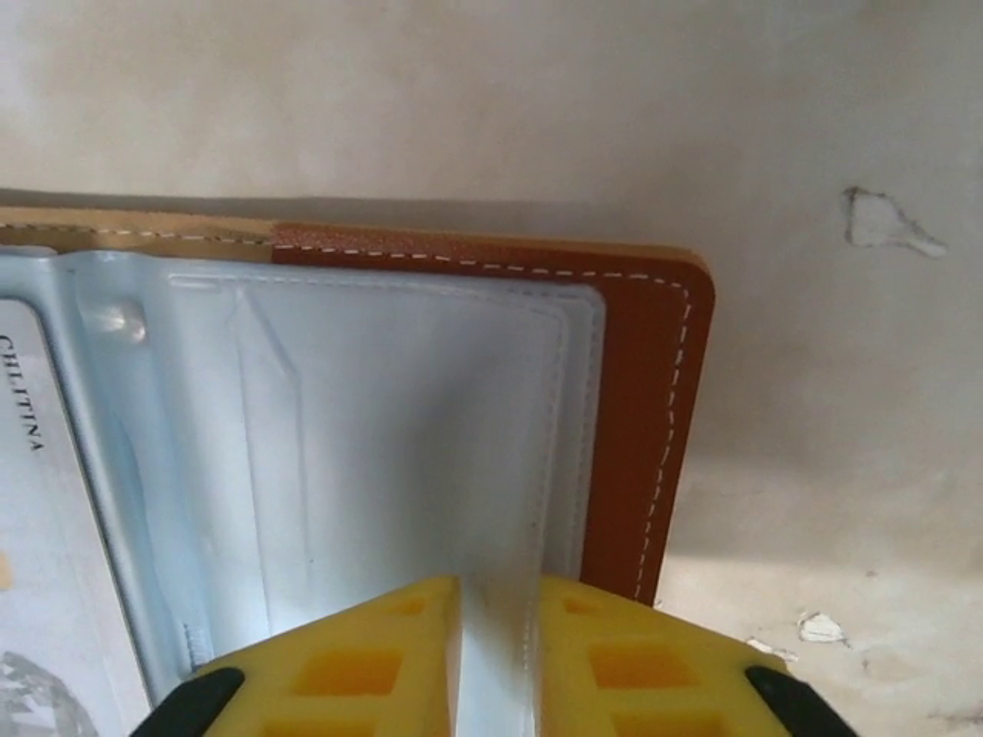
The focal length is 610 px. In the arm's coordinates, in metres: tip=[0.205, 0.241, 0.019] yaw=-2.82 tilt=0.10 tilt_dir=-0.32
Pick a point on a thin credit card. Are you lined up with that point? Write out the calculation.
Thin credit card: at (69, 668)
Spot straight below the gripper: (496, 595)
Error right in the picture ≈ -0.074 m
Error up in the picture ≈ -0.019 m
Picture right, in the arm's axes = (cos(yaw), sin(yaw)) = (cos(-2.82), sin(-2.82)) = (-0.949, -0.316)
Picture up, in the arm's axes = (-sin(yaw), cos(yaw)) = (0.316, -0.949)
Move = error right × picture right + error up × picture up = -0.074 × (-0.949, -0.316) + (-0.019) × (0.316, -0.949) = (0.064, 0.041) m
Goal = tip + move = (0.205, 0.241) + (0.064, 0.041) = (0.269, 0.282) m
Length of the move = √(0.064² + 0.041²) = 0.076 m
Lined up (within 0.02 m)? 0.076 ≥ 0.02, so no
